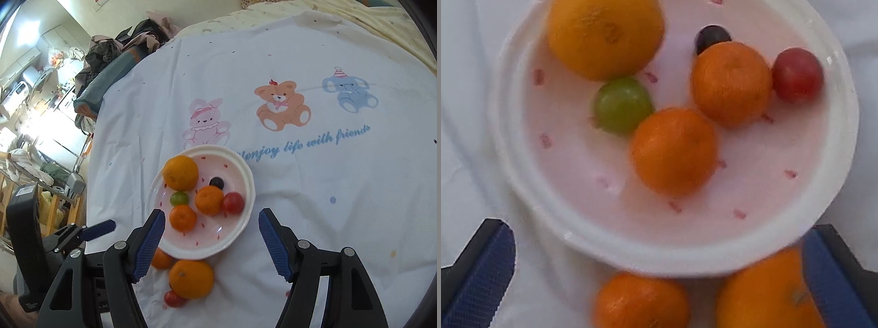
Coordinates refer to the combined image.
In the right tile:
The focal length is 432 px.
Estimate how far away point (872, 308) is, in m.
0.073
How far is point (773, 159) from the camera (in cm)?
23.1
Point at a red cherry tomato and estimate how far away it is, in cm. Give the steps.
Position in the image: (798, 75)
Edges: (796, 47), (800, 105)
Size in pixels = sqrt((800 - 796)**2 + (105 - 47)**2) = 58 px
Real size ~ 3.2 cm
Depth = focal length * real size / size in pixels = 432 * 3.2 / 58 = 23.8 cm
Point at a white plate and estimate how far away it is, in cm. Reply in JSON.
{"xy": [515, 113], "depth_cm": 21.4}
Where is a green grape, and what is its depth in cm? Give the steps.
Position in the image: (623, 104)
Edges: (599, 128), (641, 84)
Size in pixels = sqrt((641 - 599)**2 + (128 - 84)**2) = 61 px
Real size ~ 3.1 cm
Depth = focal length * real size / size in pixels = 432 * 3.1 / 61 = 22.0 cm
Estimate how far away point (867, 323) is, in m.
0.070
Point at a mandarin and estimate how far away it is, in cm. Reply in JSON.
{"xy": [642, 314], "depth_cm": 16.8}
